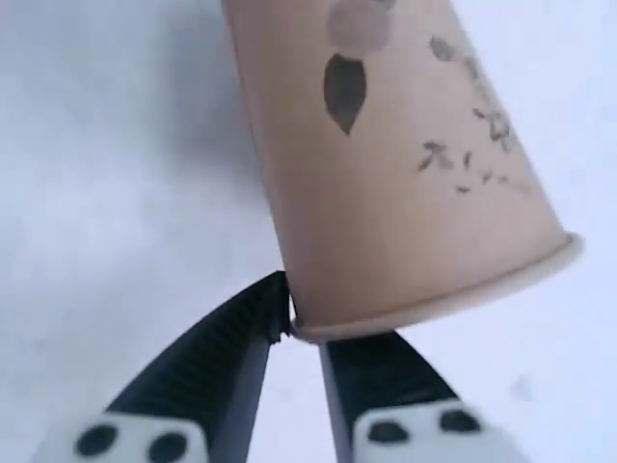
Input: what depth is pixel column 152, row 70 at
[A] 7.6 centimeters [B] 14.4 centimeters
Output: [B]
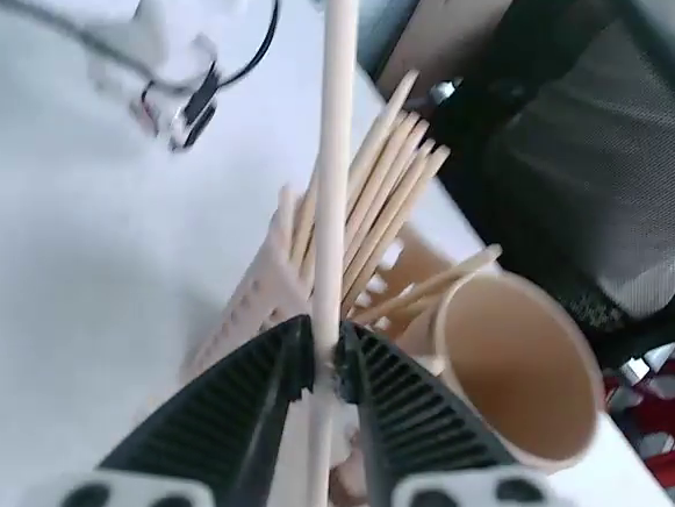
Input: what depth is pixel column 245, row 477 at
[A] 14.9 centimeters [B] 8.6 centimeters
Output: [B]
